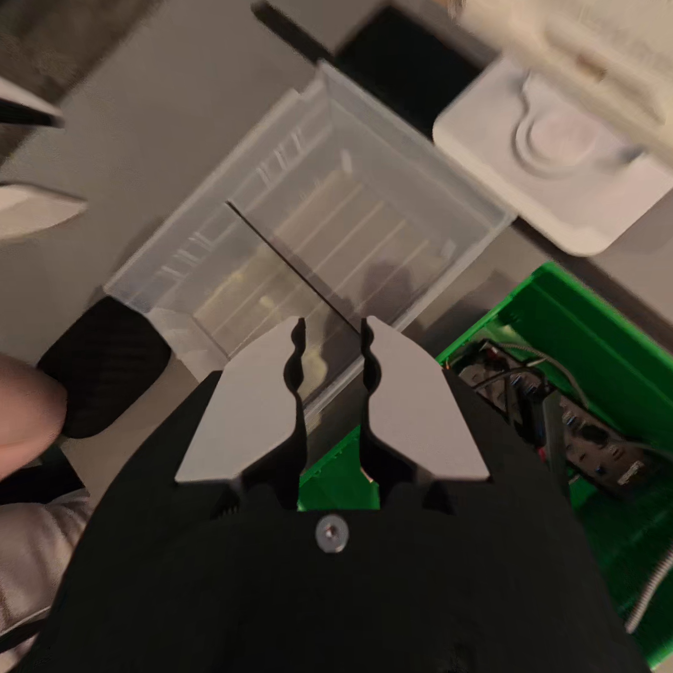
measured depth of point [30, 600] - 28.5 centimetres
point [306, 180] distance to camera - 32.8 centimetres
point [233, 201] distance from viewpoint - 27.6 centimetres
